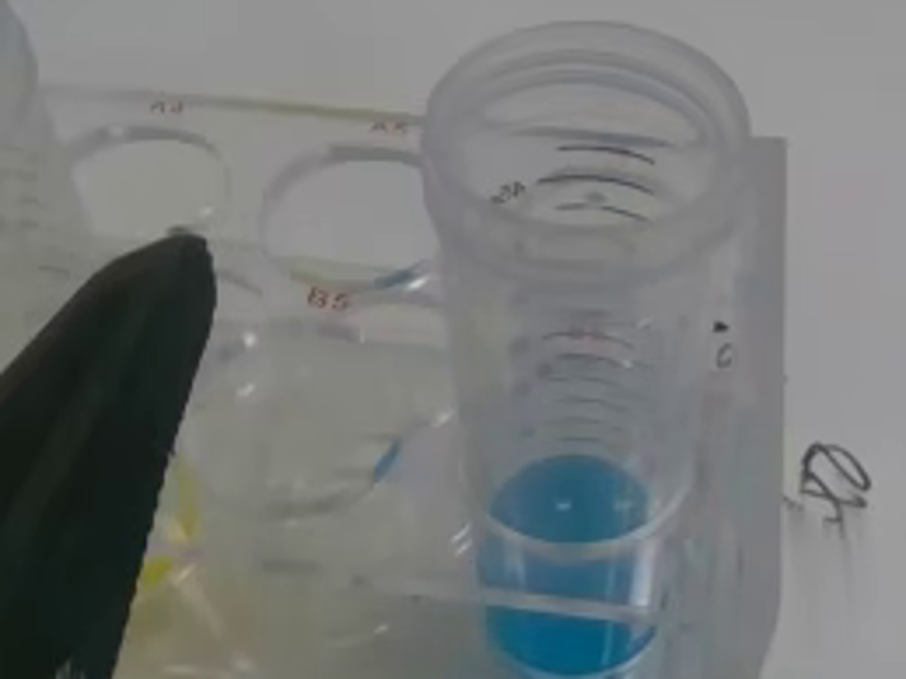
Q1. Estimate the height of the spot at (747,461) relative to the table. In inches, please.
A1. 0.0

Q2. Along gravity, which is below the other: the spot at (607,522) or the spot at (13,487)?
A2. spot at (607,522)

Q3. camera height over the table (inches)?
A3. 7.5

